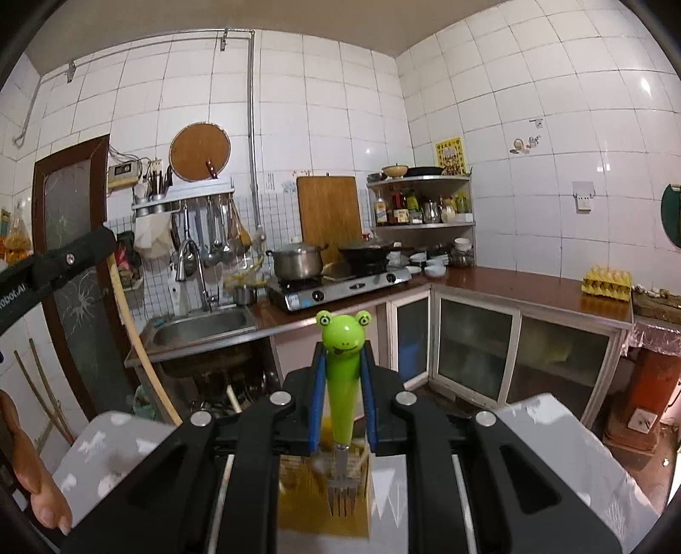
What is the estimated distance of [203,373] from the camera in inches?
36.89

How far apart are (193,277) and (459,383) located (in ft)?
5.436

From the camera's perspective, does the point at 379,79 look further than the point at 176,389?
Yes

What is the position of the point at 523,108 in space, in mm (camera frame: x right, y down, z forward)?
(1138, -1072, 1071)

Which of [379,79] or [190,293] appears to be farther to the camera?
[379,79]

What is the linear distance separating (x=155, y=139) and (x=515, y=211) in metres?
2.232

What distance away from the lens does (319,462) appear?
247 mm

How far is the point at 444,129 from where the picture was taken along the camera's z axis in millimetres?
1665

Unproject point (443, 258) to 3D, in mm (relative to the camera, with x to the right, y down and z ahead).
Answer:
(718, -152, 1739)

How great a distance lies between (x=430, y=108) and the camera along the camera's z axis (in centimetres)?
170.8

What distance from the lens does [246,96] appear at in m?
1.289

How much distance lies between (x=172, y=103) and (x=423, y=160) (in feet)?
6.266

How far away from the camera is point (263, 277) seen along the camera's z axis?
1.515 meters

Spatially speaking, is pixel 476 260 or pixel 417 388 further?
pixel 476 260

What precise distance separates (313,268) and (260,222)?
1.596 feet

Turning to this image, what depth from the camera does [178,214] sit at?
1181mm

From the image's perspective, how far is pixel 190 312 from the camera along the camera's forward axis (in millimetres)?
1267
